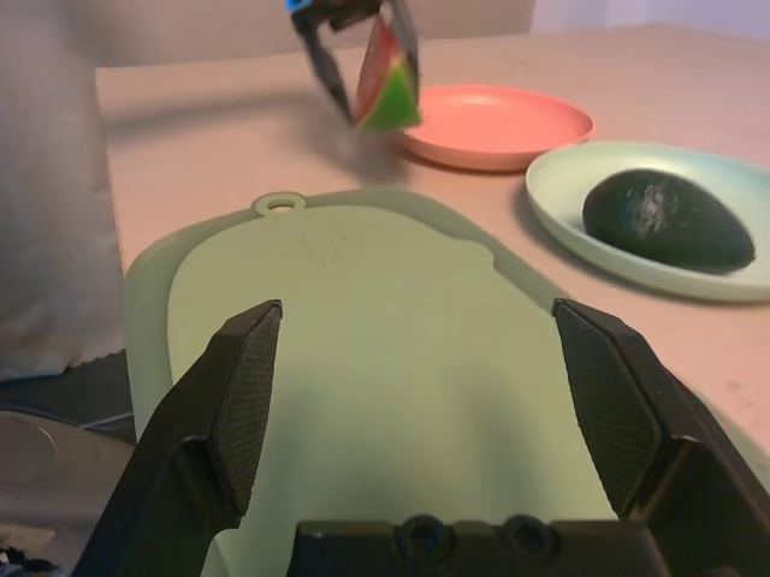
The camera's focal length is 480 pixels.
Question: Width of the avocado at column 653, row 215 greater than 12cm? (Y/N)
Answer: N

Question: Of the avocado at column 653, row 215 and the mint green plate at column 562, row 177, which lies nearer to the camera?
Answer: Between the avocado at column 653, row 215 and the mint green plate at column 562, row 177, the one that comes first in depth is the avocado.

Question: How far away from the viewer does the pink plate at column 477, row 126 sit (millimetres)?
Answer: The pink plate at column 477, row 126 sits 441mm from the camera.

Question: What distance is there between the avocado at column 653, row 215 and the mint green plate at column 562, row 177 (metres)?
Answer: The vector from the avocado at column 653, row 215 to the mint green plate at column 562, row 177 has a length of 0.105m.

